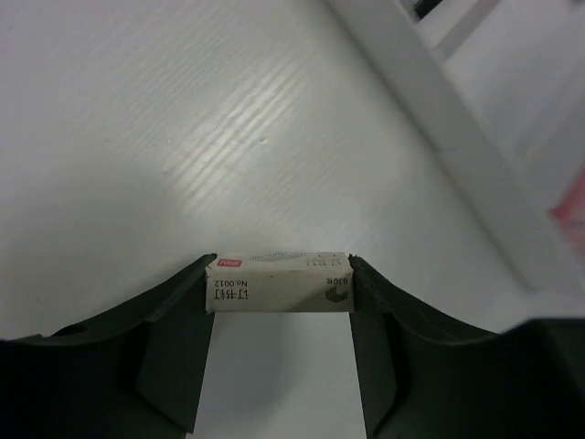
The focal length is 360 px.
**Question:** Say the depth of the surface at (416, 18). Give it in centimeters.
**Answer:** ~19.1 centimeters

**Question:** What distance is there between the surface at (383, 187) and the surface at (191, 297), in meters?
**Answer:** ~0.131 meters

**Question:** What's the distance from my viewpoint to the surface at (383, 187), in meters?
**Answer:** ~0.203 meters

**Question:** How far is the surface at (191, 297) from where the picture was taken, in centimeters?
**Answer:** ~11.0 centimeters

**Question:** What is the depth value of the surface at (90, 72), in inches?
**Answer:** ~5.7 inches

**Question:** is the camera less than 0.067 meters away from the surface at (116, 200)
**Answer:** No

